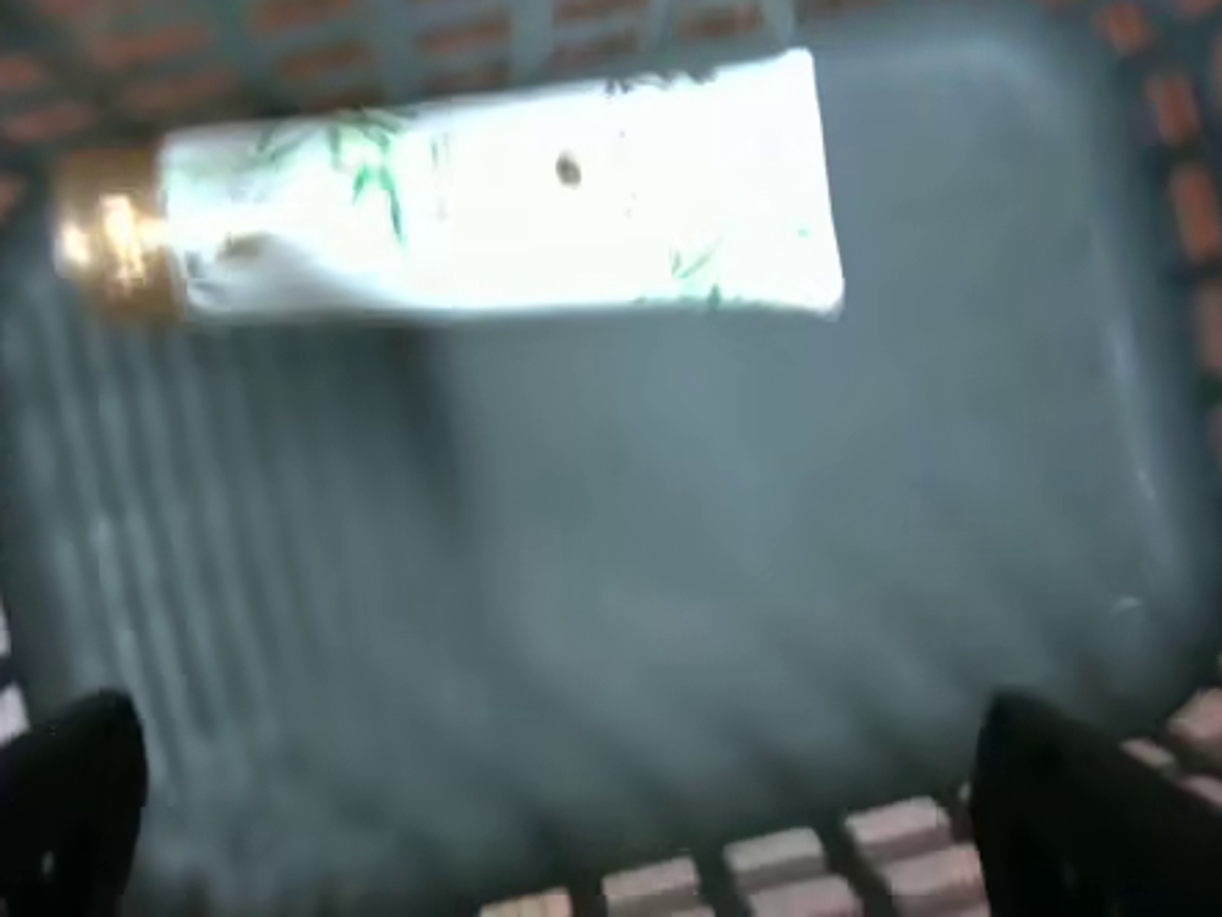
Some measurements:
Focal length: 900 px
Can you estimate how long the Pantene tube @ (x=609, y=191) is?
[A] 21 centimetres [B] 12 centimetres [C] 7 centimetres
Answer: A
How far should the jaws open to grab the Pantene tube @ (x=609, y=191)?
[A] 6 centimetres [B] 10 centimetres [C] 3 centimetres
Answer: A
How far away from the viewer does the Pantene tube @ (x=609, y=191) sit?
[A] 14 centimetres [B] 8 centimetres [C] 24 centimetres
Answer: C
